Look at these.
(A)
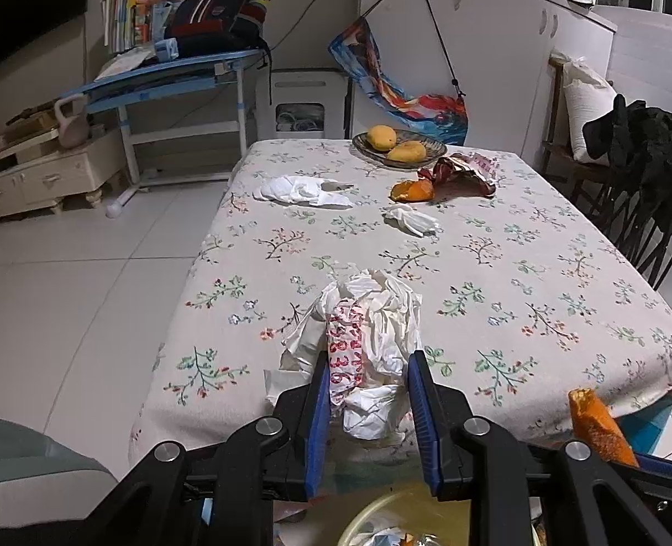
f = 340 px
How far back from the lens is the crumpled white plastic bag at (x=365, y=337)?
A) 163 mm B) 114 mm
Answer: B) 114 mm
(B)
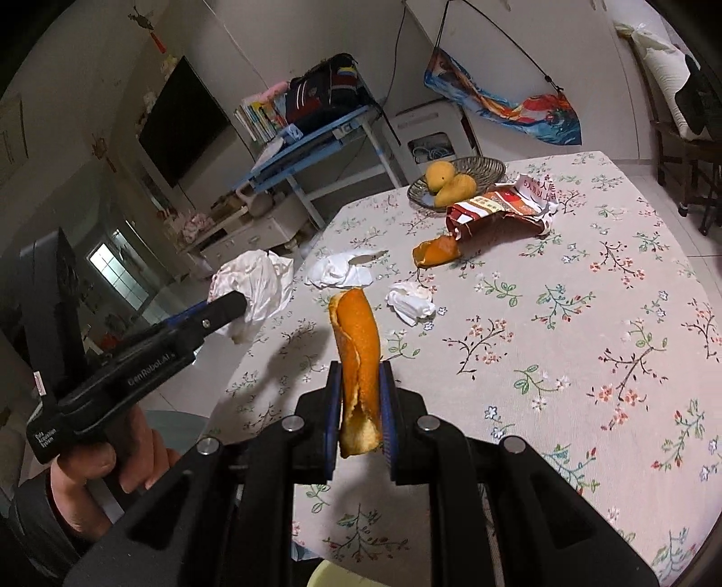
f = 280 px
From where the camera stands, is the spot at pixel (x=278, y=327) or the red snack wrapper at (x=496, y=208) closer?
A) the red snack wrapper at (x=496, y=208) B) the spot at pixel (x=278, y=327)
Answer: A) the red snack wrapper at (x=496, y=208)
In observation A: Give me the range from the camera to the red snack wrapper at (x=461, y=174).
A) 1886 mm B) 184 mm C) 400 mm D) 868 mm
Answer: C) 400 mm
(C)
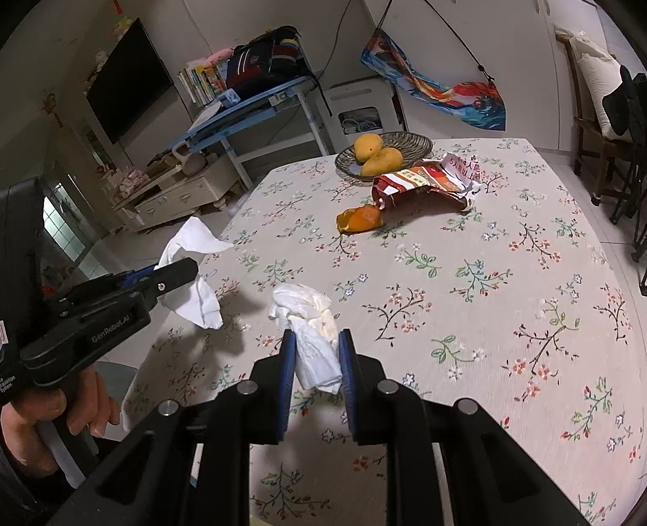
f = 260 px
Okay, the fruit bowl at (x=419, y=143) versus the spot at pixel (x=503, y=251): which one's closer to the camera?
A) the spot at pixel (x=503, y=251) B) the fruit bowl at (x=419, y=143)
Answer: A) the spot at pixel (x=503, y=251)
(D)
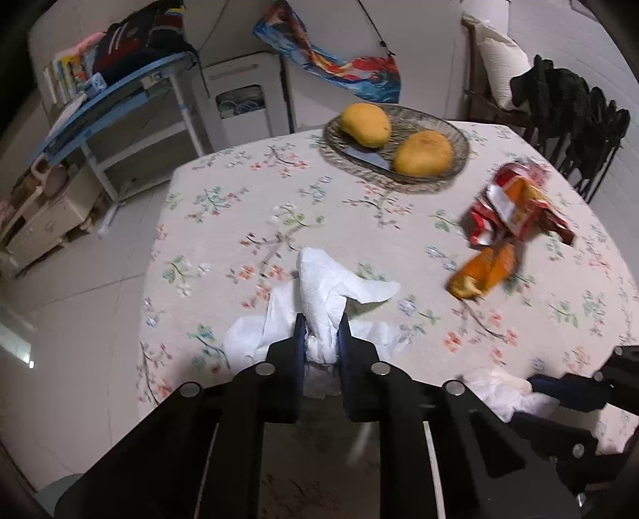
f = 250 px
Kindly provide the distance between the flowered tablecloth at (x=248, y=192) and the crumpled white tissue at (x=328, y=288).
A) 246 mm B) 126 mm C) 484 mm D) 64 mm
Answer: B) 126 mm
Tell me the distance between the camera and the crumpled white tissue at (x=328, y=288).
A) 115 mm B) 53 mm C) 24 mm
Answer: A) 115 mm
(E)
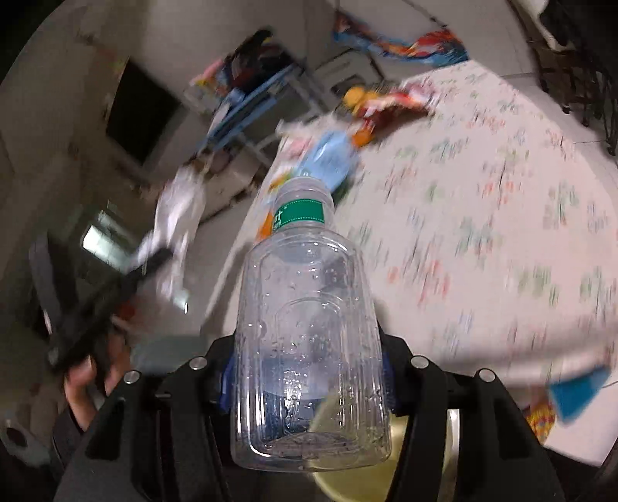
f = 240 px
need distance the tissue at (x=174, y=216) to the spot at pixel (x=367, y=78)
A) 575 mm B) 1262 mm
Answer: B) 1262 mm
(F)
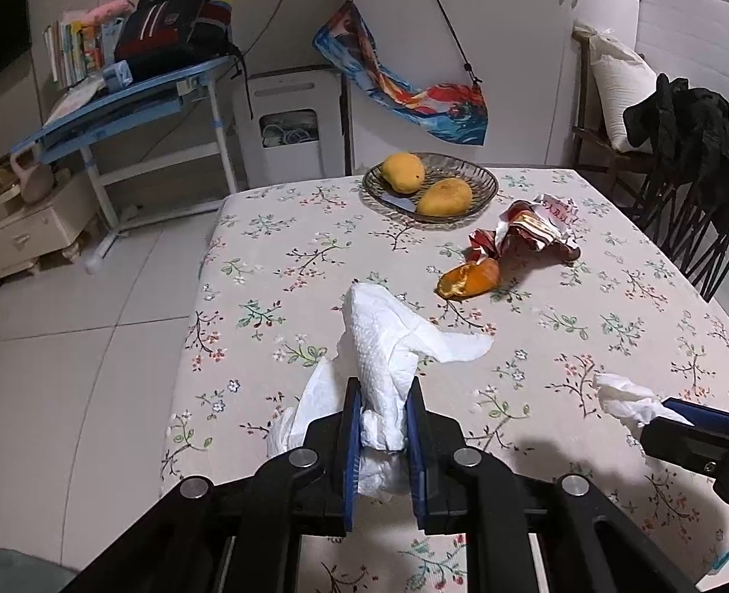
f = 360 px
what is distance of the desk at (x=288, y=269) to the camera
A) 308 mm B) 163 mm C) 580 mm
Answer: A) 308 mm
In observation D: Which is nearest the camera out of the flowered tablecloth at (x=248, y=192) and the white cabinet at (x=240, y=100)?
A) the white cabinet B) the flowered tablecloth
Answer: B) the flowered tablecloth
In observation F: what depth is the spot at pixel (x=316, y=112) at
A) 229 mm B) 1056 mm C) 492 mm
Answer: B) 1056 mm
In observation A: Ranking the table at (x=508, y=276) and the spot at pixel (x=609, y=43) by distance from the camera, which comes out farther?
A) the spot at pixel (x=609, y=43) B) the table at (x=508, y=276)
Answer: A) the spot at pixel (x=609, y=43)
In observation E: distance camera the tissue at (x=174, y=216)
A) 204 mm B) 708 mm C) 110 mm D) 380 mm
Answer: A) 204 mm
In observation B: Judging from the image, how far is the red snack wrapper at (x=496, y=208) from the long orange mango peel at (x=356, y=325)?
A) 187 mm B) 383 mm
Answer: A) 187 mm
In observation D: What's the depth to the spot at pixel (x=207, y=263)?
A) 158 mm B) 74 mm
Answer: A) 158 mm
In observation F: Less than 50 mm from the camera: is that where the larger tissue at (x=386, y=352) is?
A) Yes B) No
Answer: B) No
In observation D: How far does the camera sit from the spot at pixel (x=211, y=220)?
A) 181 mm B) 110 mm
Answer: A) 181 mm
